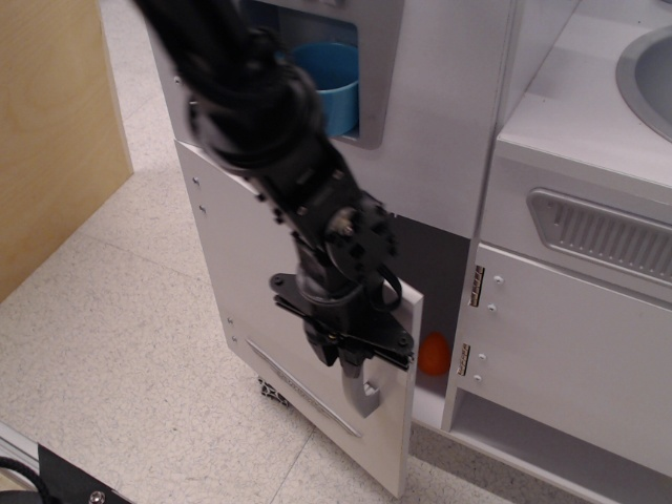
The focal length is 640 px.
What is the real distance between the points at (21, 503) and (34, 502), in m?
0.005
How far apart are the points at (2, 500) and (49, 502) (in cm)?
1.9
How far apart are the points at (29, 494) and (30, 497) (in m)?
0.002
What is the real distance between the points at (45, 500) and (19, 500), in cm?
1.1
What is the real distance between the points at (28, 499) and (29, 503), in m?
0.002
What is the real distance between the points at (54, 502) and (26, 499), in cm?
1.2
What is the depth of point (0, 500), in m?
0.26
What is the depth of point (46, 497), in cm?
25.6
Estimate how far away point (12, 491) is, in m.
0.26
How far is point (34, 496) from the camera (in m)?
0.26
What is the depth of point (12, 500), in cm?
25.5
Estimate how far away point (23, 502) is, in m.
0.26
